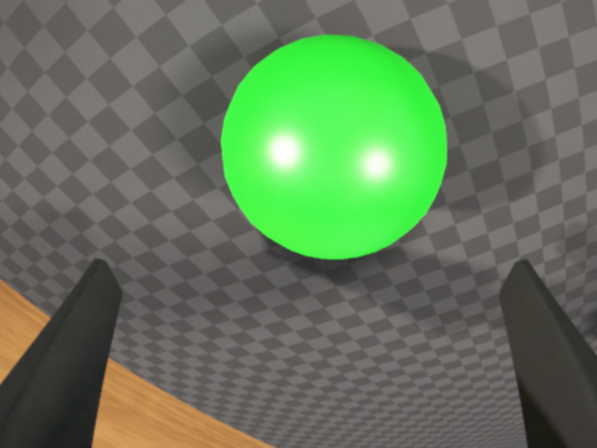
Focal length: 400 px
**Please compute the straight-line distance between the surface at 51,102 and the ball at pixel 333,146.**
Roughly 9.2 cm.

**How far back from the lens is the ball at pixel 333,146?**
Roughly 6.2 cm.

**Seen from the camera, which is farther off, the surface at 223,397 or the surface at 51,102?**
The surface at 223,397.

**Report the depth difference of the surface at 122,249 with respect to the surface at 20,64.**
Roughly 5.2 cm.

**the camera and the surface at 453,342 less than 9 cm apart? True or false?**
False.

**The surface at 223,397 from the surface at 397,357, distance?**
Roughly 11.4 cm.

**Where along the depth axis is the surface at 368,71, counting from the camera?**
Roughly 6.3 cm.

